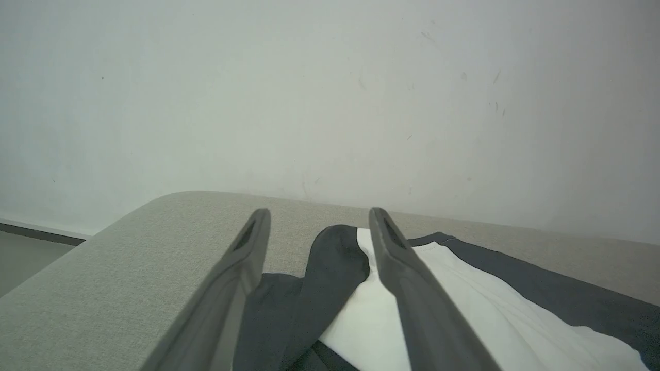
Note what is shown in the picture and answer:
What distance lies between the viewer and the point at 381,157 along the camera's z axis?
0.598 m

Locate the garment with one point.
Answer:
(464, 298)

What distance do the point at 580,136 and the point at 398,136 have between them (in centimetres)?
37.9

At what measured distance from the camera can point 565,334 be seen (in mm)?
224

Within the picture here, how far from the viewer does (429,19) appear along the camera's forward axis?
0.469 metres

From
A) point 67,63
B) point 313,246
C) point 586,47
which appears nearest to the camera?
point 313,246

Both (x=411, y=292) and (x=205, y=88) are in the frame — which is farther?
(x=205, y=88)

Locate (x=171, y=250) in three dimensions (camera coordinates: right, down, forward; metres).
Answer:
(-0.209, 0.095, 0.340)

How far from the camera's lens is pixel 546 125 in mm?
513

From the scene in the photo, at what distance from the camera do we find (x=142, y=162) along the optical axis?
0.708m

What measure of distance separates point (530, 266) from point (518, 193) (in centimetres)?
32.8

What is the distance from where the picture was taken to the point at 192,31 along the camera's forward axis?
54.3 centimetres

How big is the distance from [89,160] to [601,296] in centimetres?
113.9

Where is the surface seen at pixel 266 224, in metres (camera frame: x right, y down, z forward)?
(-0.023, 0.017, 0.096)

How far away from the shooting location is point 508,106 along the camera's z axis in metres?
0.510

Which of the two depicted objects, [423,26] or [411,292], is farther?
[423,26]

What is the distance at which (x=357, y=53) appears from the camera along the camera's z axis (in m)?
0.514

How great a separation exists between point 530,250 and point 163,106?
817mm
